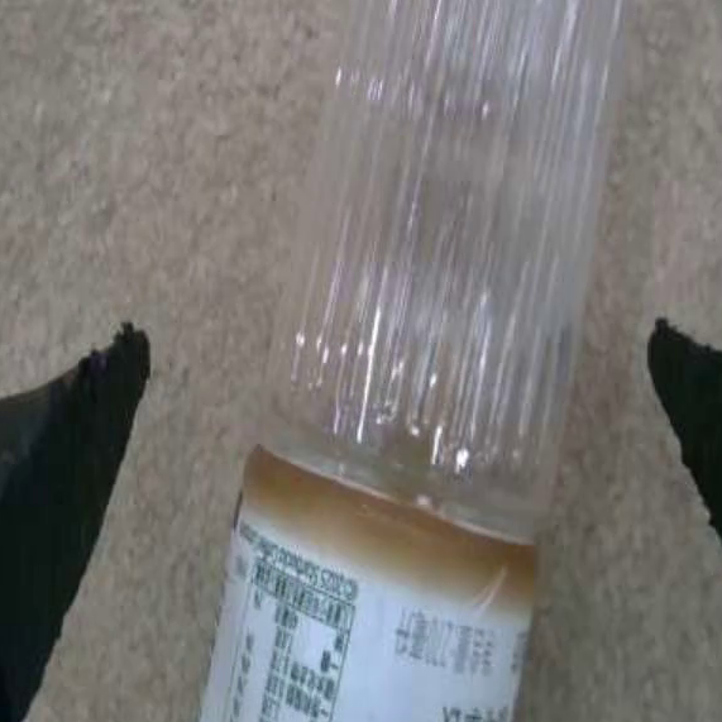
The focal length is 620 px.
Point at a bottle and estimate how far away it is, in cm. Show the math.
Position in the image: (362, 395)
Opposite edges: (279, 306), (573, 356)
Apparent size = sqrt((573 - 279)**2 + (356 - 306)**2) = 298 px
Physical size ~ 6.8 cm
Depth = focal length * physical size / apparent size = 620 * 6.8 / 298 = 14.1 cm
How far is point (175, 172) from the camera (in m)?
0.16
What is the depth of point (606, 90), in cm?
13.8
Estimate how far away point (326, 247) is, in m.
0.15
